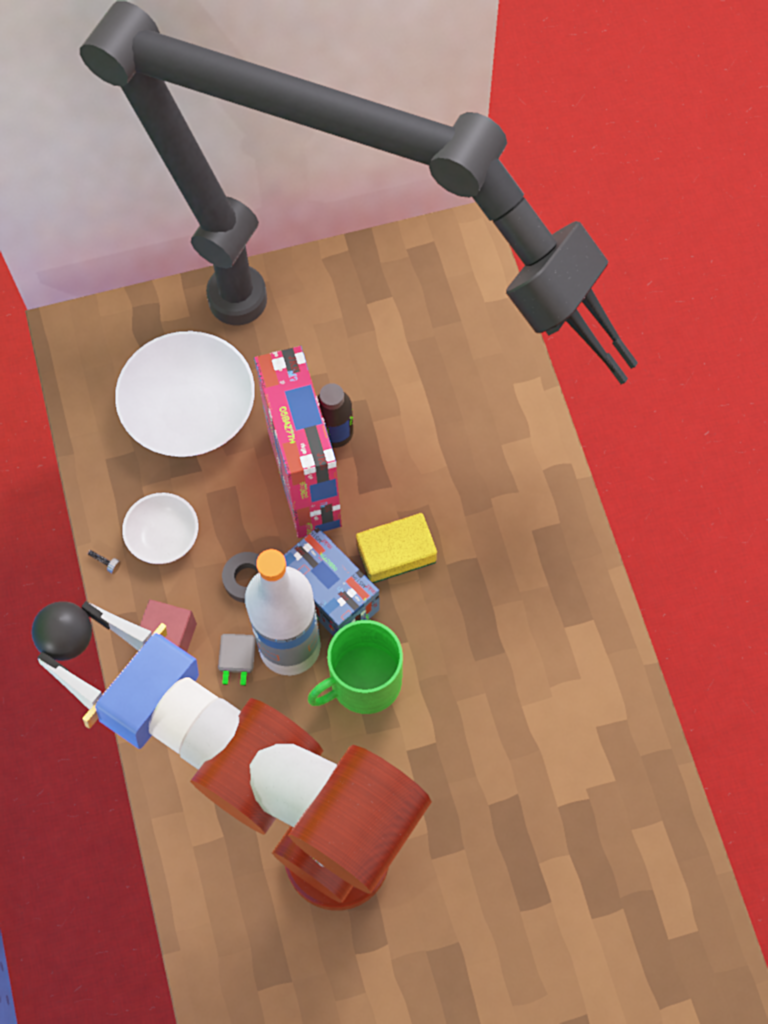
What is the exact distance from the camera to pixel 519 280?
1.623 m

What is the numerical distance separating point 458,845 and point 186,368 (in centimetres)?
71.7

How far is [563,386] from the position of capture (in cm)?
273.4

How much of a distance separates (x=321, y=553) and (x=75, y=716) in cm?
85.7

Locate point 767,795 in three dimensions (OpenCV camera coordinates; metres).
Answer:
(0.624, 0.461, 2.455)

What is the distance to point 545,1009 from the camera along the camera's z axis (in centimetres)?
171.0

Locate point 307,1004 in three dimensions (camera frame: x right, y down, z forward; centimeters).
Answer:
(-8.7, 55.9, 171.4)

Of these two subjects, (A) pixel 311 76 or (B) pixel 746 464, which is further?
(B) pixel 746 464

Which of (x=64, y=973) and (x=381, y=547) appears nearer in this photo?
(x=381, y=547)

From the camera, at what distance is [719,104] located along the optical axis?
2961mm

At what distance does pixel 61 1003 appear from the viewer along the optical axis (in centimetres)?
234.4

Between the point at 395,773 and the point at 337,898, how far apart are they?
1.000 ft

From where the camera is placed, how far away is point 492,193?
5.264 feet

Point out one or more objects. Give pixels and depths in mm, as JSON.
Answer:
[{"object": "ball", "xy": [62, 630], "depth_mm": 1557}, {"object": "sponge", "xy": [396, 548], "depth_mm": 1879}]

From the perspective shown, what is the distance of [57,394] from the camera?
78.91 inches

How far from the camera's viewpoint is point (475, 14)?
186.1cm

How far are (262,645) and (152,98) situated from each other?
634 mm
